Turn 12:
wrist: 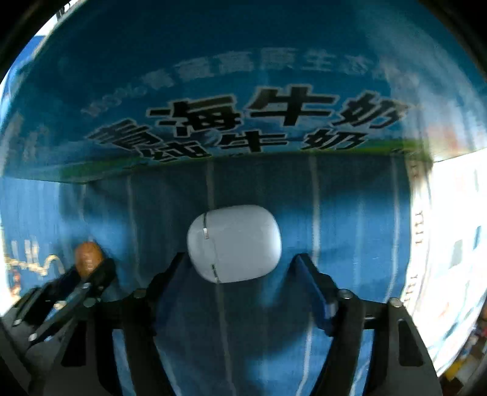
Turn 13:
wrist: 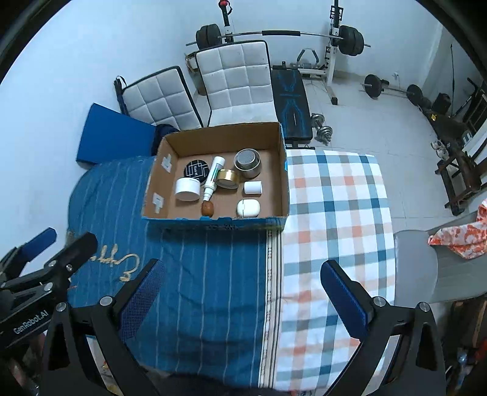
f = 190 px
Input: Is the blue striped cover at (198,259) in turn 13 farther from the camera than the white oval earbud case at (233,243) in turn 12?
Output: Yes
